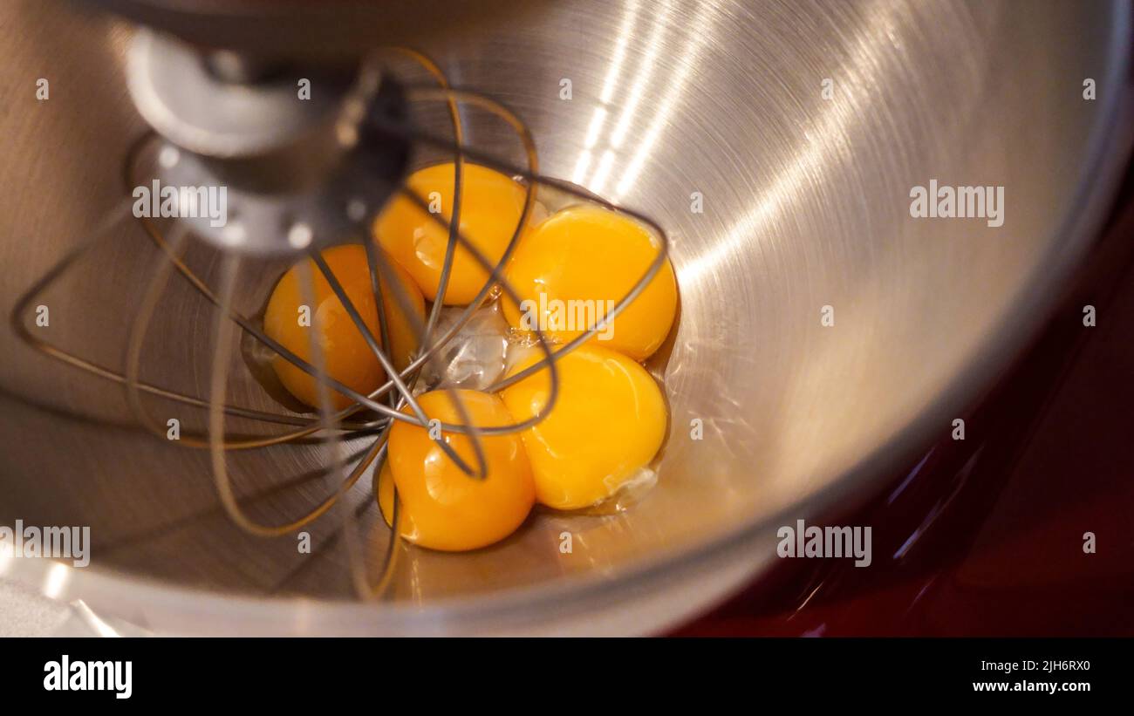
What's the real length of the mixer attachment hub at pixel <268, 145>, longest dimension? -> 4.0 cm
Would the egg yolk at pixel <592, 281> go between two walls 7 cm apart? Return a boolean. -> True
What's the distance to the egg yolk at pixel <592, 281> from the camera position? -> 26.6 cm
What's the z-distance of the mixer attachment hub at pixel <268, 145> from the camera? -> 16.8 cm
